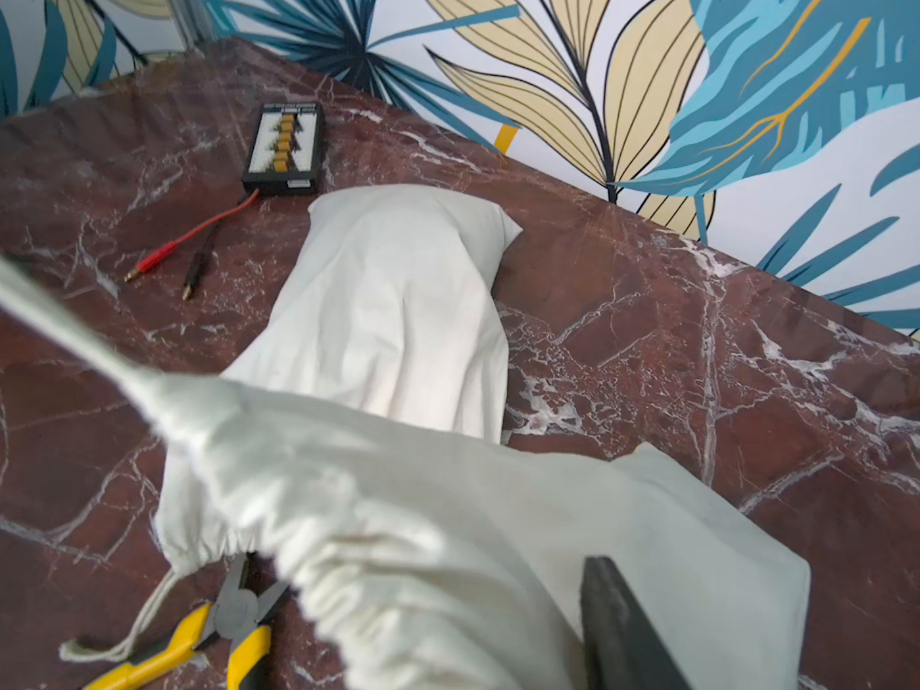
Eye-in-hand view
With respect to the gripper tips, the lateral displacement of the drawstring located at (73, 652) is 227 millimeters left.
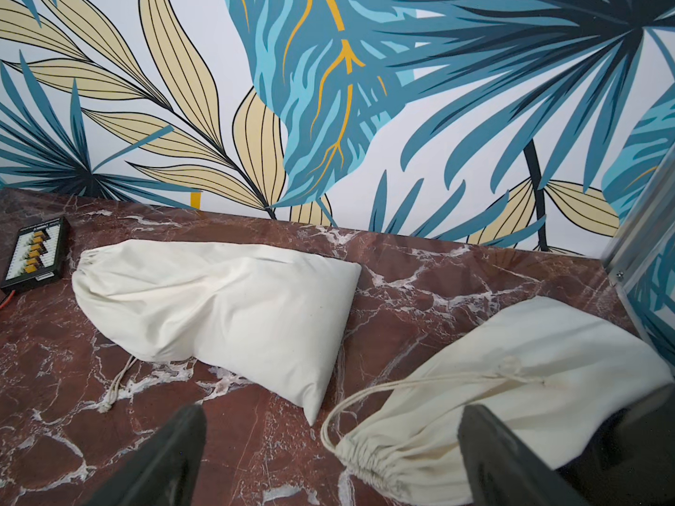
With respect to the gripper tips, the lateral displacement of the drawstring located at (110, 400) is 239 millimeters left.
